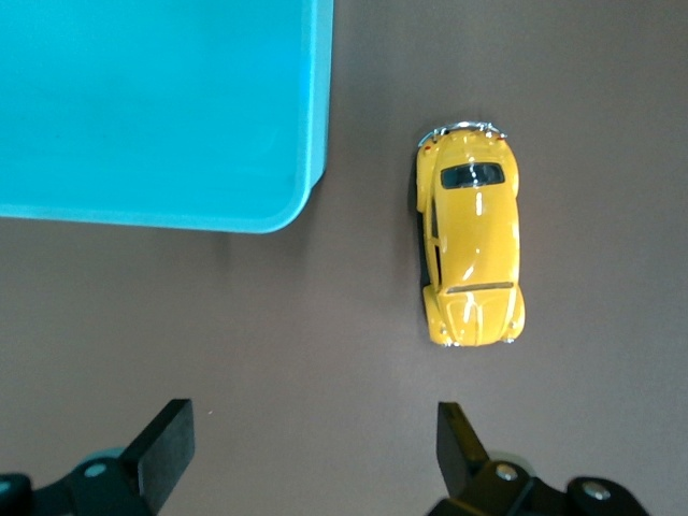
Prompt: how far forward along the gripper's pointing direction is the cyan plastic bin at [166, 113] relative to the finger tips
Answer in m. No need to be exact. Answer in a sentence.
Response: I'd say 0.06 metres.

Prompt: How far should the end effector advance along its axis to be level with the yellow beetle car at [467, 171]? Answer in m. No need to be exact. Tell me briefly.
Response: About 0.04 metres, forward only.

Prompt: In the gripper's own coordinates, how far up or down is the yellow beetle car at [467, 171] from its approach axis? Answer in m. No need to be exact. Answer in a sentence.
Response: You'd move 0.10 metres up.

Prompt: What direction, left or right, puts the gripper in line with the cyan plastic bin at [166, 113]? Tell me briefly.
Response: Left, judging by the image.

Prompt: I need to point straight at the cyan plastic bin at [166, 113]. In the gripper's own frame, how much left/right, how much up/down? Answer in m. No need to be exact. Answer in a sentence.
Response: It's 0.08 metres left and 0.13 metres up.

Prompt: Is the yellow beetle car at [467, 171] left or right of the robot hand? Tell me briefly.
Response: Right, that's it.

